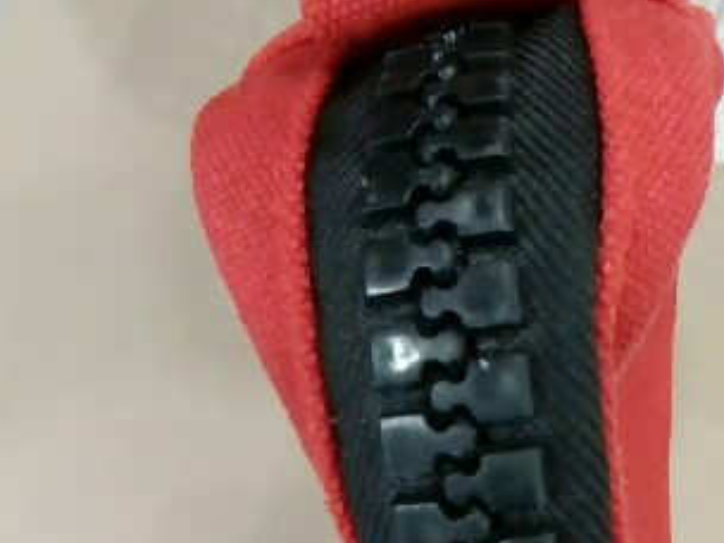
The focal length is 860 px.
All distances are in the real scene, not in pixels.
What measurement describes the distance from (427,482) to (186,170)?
0.979ft

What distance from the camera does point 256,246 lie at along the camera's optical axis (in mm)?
89

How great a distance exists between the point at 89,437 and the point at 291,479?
99 mm

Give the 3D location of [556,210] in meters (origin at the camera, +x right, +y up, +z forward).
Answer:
(0.017, 0.005, 0.074)

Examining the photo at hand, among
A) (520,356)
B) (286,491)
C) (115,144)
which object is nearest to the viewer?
(520,356)

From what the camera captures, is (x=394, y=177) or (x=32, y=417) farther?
(x=32, y=417)

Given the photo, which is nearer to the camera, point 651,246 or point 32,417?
point 651,246

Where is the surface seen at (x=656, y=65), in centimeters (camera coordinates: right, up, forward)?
(3.0, 2.2, 8.6)

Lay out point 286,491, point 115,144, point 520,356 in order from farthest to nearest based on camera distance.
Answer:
point 286,491, point 115,144, point 520,356

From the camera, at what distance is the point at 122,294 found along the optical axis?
0.37 meters

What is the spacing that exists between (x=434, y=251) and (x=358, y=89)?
0.02m

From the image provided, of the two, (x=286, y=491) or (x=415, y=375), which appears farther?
(x=286, y=491)

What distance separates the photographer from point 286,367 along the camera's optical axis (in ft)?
0.28

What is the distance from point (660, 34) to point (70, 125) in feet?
1.02

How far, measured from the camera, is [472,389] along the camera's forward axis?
0.231ft

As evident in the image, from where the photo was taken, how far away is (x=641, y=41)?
0.286 feet

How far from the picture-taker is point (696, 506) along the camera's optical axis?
360 millimetres

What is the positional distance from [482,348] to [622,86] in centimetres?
3.1

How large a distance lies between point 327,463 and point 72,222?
0.31 meters

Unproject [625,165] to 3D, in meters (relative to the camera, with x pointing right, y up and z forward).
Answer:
(0.025, 0.010, 0.079)

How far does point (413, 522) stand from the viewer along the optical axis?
7.2 cm

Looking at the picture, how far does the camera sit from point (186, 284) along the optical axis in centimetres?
36.5

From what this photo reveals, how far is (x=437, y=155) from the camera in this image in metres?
0.08
